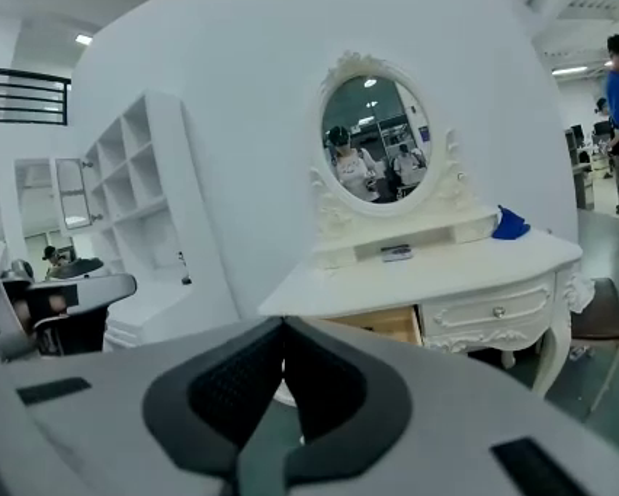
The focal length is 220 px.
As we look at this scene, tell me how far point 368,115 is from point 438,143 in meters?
0.307

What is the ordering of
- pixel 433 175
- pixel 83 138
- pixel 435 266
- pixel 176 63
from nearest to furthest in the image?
1. pixel 435 266
2. pixel 433 175
3. pixel 176 63
4. pixel 83 138

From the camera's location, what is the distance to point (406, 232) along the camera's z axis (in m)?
0.795

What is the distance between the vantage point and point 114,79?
1.102m

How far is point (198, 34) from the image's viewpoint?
85.1 centimetres

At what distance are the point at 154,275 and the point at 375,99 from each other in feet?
6.015

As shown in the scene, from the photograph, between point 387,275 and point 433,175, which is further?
point 433,175

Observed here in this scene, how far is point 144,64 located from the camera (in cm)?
100.5

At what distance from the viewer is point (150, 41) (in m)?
0.935

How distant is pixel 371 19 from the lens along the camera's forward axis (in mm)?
642

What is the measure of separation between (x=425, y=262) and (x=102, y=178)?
1.959m

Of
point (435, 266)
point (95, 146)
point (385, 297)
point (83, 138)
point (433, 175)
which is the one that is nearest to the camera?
point (385, 297)

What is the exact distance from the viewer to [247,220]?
3.689 ft

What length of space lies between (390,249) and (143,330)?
1090 millimetres

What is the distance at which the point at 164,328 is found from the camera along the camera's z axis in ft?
2.857

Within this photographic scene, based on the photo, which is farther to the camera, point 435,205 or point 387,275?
point 435,205

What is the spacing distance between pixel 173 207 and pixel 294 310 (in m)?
0.810

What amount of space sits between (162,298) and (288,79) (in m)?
1.281

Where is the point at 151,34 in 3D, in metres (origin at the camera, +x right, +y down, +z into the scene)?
(-1.172, -1.579, 0.913)

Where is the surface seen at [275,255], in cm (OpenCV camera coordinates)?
(-17.5, 4.0, 113.3)

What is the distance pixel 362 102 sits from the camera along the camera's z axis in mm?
798

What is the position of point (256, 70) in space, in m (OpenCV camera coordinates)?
(-0.250, -0.881, 0.854)

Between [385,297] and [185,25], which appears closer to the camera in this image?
[385,297]
